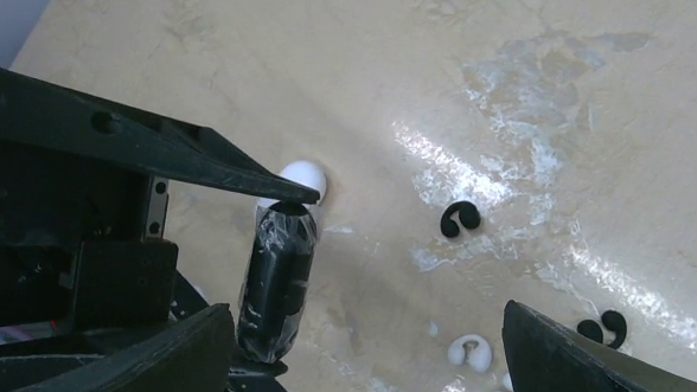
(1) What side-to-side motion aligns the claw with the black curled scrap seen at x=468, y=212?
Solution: right by 6.5 centimetres
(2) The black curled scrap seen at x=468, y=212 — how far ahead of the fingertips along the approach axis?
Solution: 13.5 centimetres
